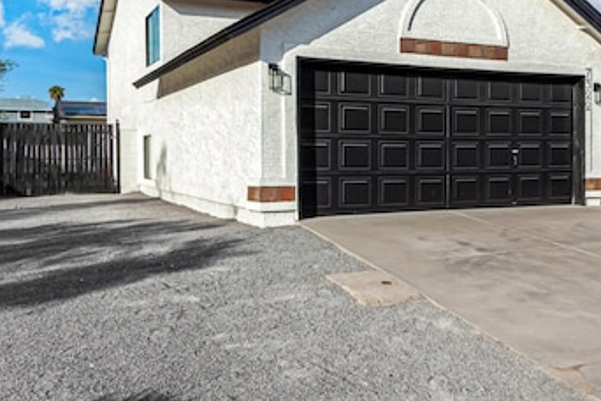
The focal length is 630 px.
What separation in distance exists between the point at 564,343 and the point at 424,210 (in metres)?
7.05

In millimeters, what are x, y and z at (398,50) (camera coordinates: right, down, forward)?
(1803, -2774, 11347)

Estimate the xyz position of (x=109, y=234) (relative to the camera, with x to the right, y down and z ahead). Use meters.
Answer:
(-3.05, 0.54, 10.81)

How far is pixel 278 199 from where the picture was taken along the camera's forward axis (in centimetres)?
1069

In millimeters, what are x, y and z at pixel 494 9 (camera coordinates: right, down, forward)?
(3840, -3786, 11907)

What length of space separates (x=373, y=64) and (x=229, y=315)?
669 cm

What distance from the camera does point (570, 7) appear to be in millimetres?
12169

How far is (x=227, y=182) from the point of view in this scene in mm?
12270

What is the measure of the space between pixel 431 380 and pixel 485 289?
2356 millimetres

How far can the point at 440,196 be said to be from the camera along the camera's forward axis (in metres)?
11.8

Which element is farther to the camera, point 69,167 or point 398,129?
point 69,167

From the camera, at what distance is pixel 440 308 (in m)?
5.75

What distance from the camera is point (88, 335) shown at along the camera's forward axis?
5.50 metres

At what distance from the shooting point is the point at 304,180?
36.1ft

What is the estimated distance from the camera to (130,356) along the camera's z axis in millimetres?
4949

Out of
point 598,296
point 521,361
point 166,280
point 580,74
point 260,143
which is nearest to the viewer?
point 521,361

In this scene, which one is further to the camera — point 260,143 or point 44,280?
point 260,143

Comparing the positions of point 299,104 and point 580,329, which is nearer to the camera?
point 580,329

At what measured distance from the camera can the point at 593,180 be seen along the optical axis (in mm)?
12581

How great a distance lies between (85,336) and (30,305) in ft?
4.53

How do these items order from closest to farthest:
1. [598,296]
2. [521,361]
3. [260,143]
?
[521,361] → [598,296] → [260,143]

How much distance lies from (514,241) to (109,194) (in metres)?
14.2

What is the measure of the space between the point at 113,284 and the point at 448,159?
6.89 meters
